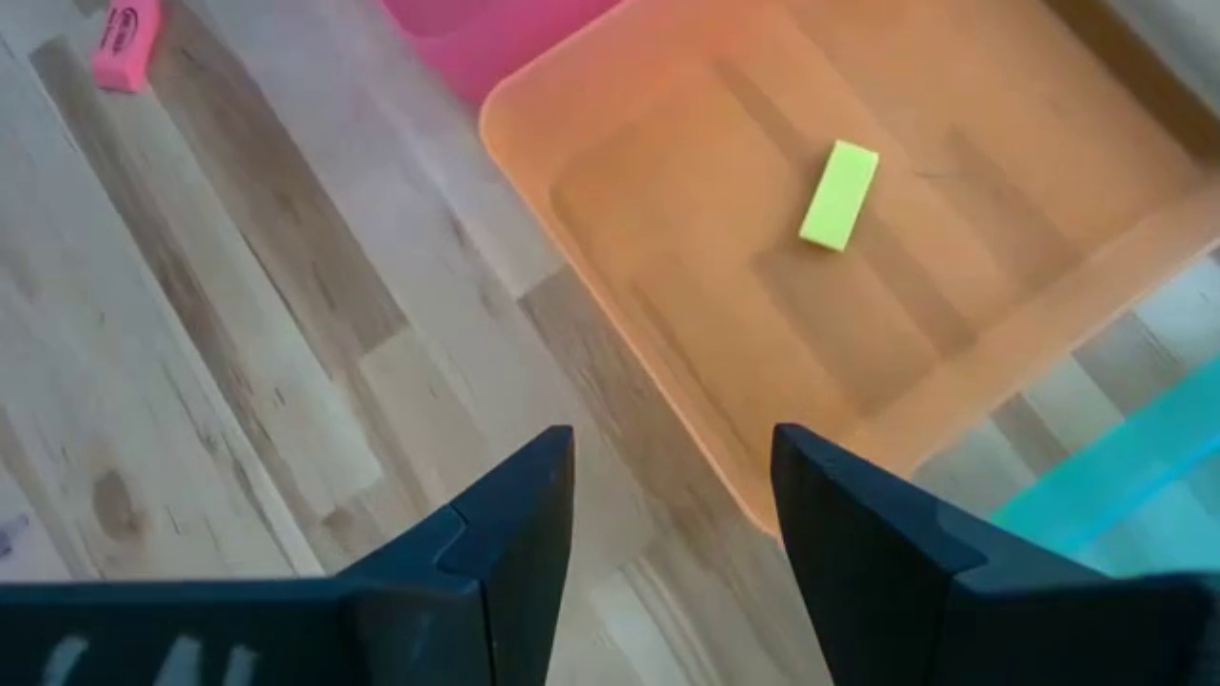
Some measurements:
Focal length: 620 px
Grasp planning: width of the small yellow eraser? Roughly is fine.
20 mm.
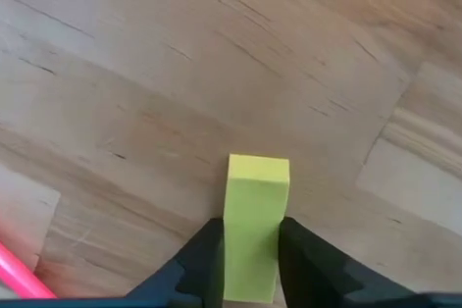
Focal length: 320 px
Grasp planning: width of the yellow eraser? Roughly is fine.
16 mm.
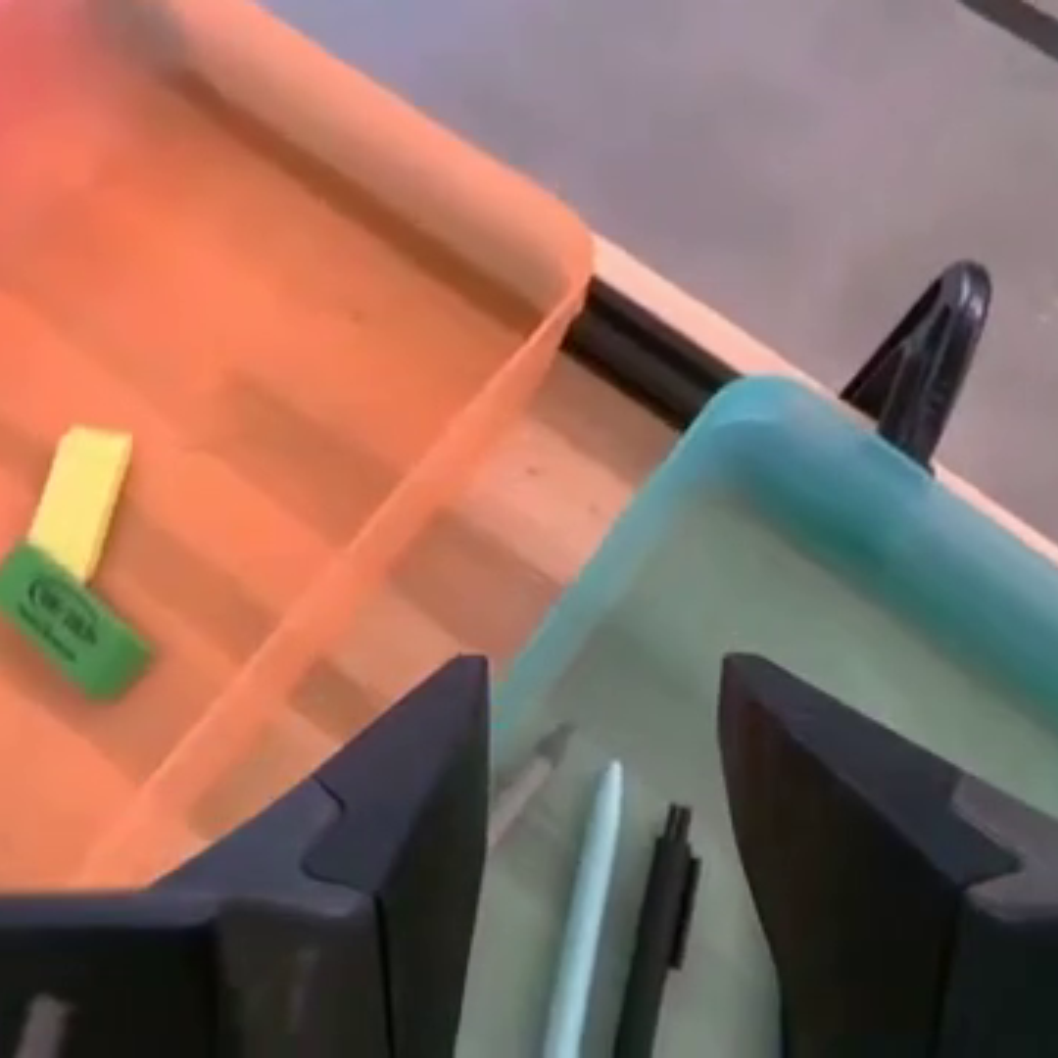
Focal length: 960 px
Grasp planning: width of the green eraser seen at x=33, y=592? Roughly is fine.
20 mm.
